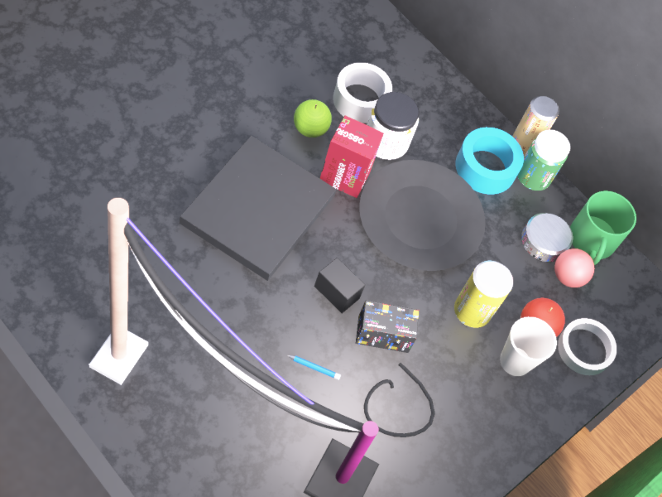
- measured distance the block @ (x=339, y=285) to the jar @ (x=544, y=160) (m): 0.44
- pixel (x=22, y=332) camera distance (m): 1.66
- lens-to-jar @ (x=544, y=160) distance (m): 1.88
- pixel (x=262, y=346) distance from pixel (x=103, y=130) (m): 0.48
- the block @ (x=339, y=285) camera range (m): 1.73
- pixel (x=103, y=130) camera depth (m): 1.86
